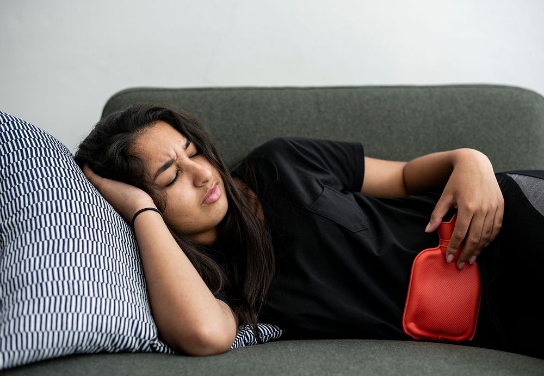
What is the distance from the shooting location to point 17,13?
1.65 meters

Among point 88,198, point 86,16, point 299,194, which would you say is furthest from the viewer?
point 86,16

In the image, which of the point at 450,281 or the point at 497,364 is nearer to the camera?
the point at 497,364

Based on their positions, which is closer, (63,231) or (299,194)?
(63,231)

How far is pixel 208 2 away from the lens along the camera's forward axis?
5.54ft

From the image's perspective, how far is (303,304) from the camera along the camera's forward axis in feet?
3.37

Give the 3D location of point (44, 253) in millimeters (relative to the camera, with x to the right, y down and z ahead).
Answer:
(-396, 114, 791)

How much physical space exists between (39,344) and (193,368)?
9.7 inches

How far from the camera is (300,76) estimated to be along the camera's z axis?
175 cm

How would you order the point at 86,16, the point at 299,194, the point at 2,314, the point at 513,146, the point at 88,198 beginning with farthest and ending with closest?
the point at 86,16, the point at 513,146, the point at 299,194, the point at 88,198, the point at 2,314

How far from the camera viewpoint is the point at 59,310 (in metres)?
0.75

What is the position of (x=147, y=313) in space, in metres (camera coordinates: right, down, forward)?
(-0.23, 0.24, 0.86)

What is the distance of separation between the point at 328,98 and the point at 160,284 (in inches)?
31.8

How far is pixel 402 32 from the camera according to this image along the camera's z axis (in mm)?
1738

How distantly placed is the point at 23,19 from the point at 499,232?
67.1 inches

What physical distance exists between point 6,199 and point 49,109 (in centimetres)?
94

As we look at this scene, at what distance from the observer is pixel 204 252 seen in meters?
1.12

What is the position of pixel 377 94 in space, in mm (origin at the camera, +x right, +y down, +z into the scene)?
(330, -291, 1418)

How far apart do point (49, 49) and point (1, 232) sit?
3.44ft

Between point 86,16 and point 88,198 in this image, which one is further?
point 86,16

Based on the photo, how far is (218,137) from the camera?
1.38 m

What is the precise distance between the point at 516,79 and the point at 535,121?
0.54 meters

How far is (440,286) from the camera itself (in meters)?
1.03
